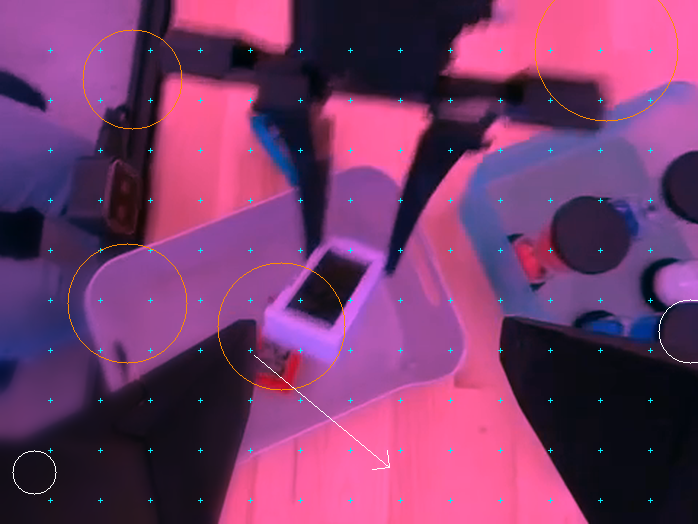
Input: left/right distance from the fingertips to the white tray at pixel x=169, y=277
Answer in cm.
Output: left by 13.5 cm
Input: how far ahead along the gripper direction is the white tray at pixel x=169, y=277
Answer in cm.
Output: 21.9 cm
